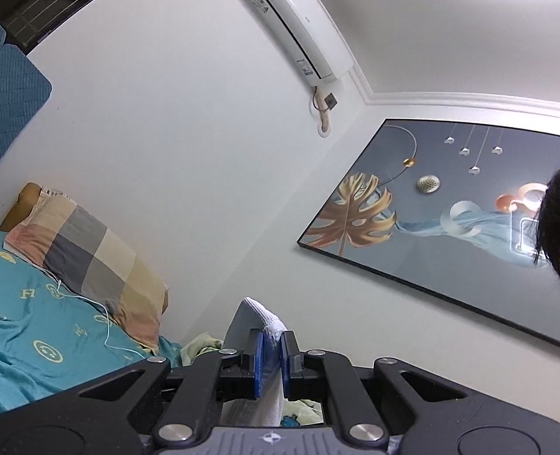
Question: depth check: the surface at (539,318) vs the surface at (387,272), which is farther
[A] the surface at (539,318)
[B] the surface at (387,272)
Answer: B

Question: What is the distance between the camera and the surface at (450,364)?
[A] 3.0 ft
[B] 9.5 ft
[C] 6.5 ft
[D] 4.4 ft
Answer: A

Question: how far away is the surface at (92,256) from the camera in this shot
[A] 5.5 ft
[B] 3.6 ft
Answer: B

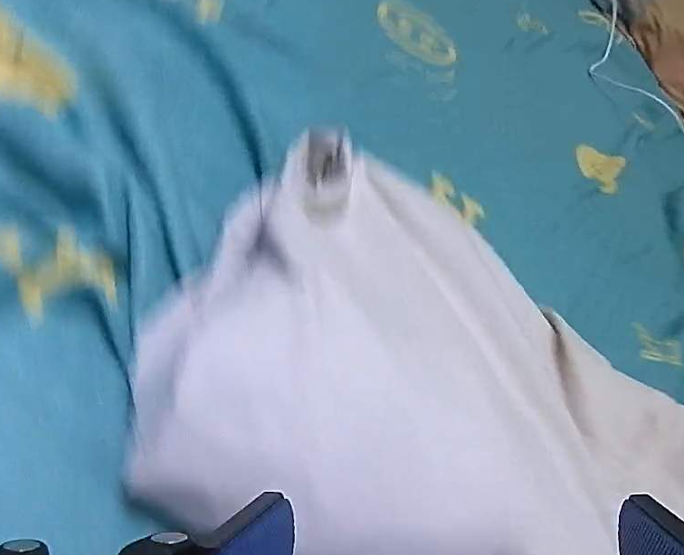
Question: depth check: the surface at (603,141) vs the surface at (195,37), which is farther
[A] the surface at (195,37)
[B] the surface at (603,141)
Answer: B

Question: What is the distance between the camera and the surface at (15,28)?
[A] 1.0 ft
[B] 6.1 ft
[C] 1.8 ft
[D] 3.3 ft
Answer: A

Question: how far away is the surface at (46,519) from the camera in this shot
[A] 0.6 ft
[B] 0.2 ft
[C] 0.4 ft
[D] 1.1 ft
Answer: A

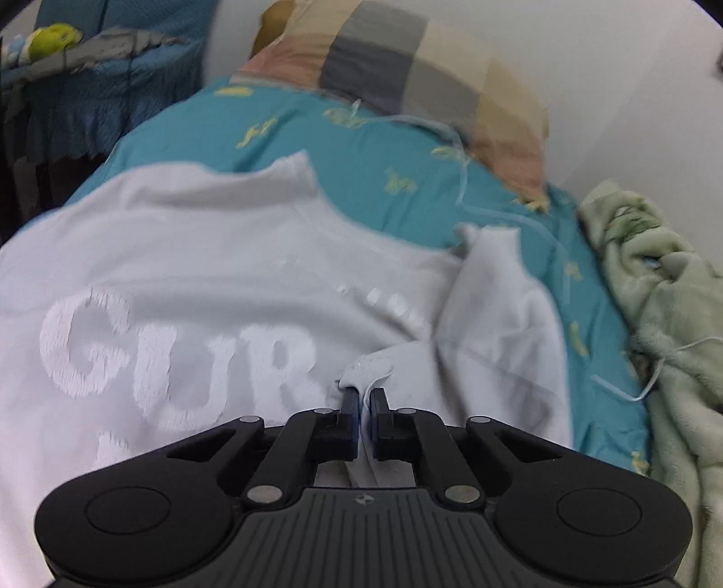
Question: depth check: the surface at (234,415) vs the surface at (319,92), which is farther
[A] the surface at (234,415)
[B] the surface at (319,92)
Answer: B

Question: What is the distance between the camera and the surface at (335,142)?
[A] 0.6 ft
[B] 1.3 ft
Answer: B

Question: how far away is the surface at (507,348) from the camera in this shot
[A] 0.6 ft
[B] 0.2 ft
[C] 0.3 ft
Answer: A

